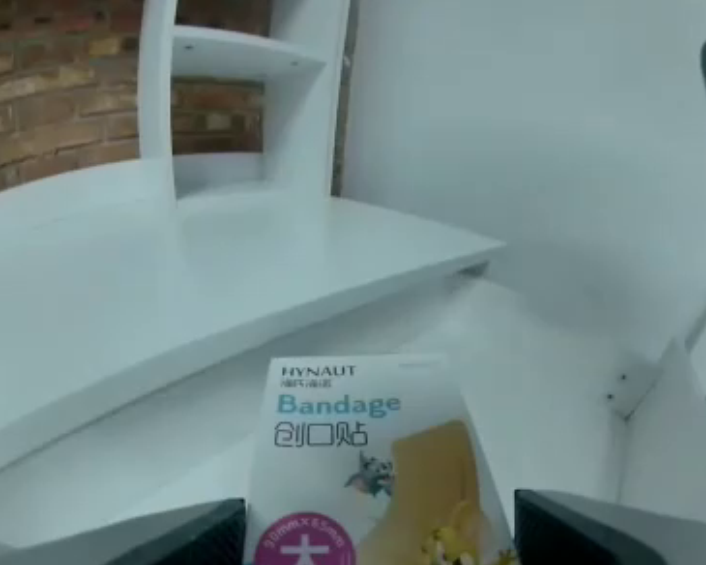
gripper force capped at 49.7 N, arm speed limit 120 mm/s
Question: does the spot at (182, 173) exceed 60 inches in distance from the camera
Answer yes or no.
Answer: No.

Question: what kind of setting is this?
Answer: It looks like an indoor spot with white shelf furniture against a brick wall.

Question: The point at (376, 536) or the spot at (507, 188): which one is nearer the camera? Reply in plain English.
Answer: Going with the point at (376, 536).

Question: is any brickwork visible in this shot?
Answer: Yes, there's a brick wall at the upper left.

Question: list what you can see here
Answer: A Hynaut bandage pack, two dark gripper fingers, a white desk-like surface with a shelf unit, a white panel or wall, and some brick wall.

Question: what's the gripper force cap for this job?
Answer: The gripper force is capped at 49.7 N.

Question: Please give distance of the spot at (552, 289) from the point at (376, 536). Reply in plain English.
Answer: ~27.6 inches

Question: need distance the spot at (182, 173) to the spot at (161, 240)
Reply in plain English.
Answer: Roughly 16.6 inches.

